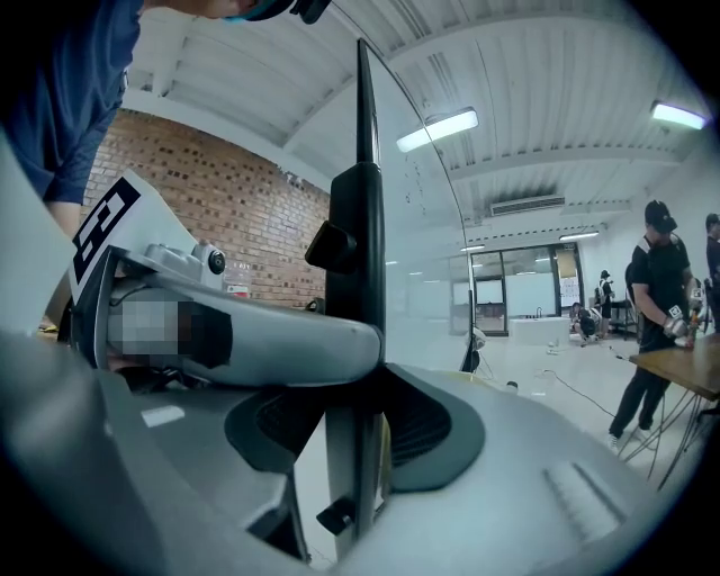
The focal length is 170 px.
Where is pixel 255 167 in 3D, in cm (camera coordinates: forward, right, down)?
(110.2, -85.4, -96.1)

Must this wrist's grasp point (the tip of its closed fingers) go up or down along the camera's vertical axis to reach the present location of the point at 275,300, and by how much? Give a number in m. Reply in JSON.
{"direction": "down", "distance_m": 0.082}

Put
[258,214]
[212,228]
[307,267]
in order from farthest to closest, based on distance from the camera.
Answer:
[307,267] > [258,214] > [212,228]

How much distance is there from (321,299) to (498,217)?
2.885m

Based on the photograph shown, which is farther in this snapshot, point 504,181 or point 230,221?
point 504,181

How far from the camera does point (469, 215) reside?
8.744 ft

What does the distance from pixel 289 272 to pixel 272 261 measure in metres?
0.173

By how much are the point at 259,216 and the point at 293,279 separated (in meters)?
0.578

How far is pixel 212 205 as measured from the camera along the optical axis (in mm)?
866

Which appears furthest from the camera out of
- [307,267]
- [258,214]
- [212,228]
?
[307,267]

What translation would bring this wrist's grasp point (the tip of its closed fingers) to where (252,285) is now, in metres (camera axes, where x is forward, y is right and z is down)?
(0.995, -0.764, -0.042)

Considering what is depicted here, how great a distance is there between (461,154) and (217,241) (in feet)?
8.088

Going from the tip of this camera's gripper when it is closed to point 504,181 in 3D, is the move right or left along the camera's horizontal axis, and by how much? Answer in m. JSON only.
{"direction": "right", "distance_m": 2.002}

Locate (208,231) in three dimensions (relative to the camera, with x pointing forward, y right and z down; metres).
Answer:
(0.861, -0.984, -0.343)

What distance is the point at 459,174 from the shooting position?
1.672m

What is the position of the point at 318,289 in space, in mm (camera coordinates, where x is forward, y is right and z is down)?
(1597, -392, 58)

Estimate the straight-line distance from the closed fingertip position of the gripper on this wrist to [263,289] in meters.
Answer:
1.277

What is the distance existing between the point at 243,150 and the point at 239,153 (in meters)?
0.058

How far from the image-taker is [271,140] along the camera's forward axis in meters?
1.189

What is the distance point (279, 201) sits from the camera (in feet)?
4.251

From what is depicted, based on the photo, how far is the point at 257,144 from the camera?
3.561 feet

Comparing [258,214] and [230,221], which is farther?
[258,214]

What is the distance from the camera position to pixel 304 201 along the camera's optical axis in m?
1.503

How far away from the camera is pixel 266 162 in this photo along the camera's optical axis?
117.1 cm

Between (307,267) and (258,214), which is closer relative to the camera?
(258,214)

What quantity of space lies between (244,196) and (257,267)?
0.557 meters

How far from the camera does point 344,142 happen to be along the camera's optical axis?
1.438 metres
